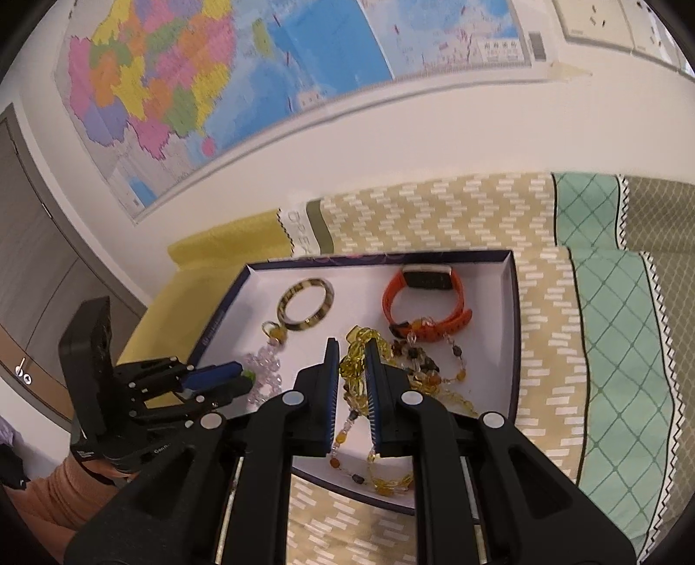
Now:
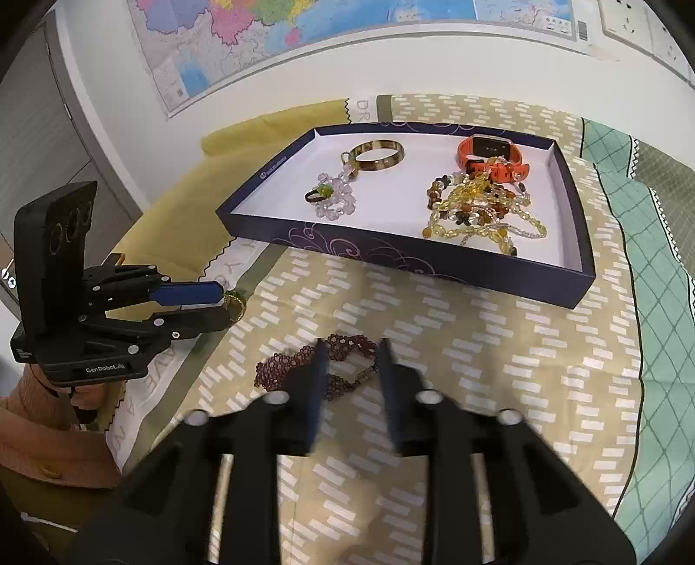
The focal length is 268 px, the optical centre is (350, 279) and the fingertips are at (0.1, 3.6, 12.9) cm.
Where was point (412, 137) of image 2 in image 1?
[340, 272]
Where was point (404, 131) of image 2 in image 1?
[331, 265]
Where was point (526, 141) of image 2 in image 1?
[473, 257]
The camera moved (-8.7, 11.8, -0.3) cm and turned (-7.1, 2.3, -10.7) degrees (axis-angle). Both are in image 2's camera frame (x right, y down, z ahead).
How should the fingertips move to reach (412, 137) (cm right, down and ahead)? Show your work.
Same point in image 1: (340, 272)
Lens distortion: too large to triangulate
Estimated depth ≈ 26.6 cm
Right of the camera ≈ 7.0 cm
Down from the camera ≈ -16.0 cm
From the fingertips = (right, down, depth) − fingertips = (7.0, -16.0, 26.6) − (0.1, 3.6, 12.9) = (6.9, -19.6, 13.7) cm
Between the fingers? no
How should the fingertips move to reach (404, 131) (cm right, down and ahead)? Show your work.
Same point in image 1: (331, 265)
Lens distortion: too large to triangulate
Estimated depth ≈ 26.8 cm
Right of the camera ≈ 6.2 cm
Down from the camera ≈ -17.0 cm
From the fingertips = (right, down, depth) − fingertips = (6.2, -17.0, 26.8) − (0.1, 3.6, 12.9) = (6.1, -20.6, 13.9) cm
Between the fingers? no
